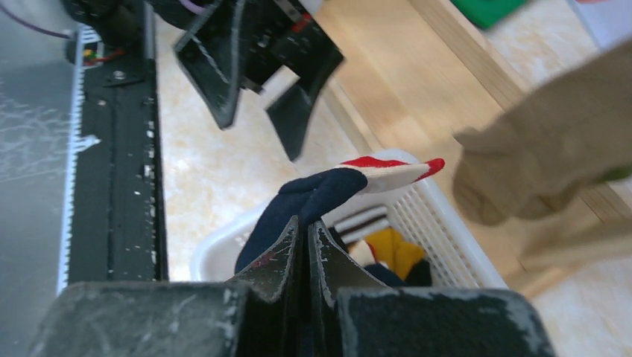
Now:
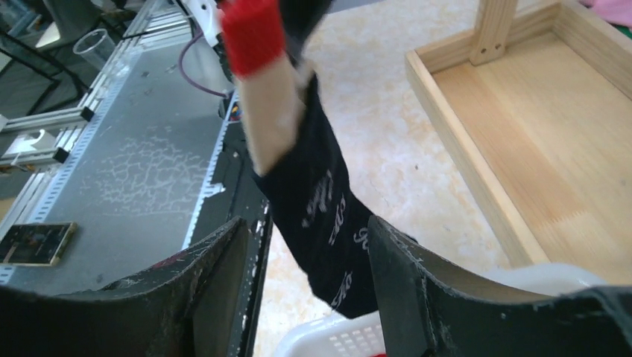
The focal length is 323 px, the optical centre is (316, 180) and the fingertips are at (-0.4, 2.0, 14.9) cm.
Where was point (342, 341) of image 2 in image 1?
[244, 238]
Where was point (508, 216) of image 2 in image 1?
[358, 127]
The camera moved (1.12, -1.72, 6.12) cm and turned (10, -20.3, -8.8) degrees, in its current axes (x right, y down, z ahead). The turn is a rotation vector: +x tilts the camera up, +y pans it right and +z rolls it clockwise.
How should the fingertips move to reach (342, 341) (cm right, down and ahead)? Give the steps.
Same point in image 1: (244, 238)
Lens distortion: small
Without the rotation = (244, 238) rotated by (-10, 20.3, 8.8) degrees = (346, 294)
Parallax in y = 294 - 341 = -47 px
Pixels from centre = 294 - 180 = 114 px
Depth = (focal length × move down - pixels from centre × move ahead) / parallax = (323 × (-1.72) - 114 × 6.12) / (-47) = (-555.56 - 697.68) / (-47) = -1253.24 / (-47) = 26.7 cm
Right of the camera = (x - centre x) × depth / focal length = (342 - 316) × 26.7 / 323 = 2.1 cm
Down from the camera = (y - centre y) × depth / focal length = (341 - 180) × 26.7 / 323 = 13.3 cm
From the fingertips = (right, down, depth) - fingertips = (2.1, 13.3, 26.7) - (-0.4, 2.0, 14.9) = (2.5, 11.3, 11.8) cm
Would closing now pinch that exact spot? no
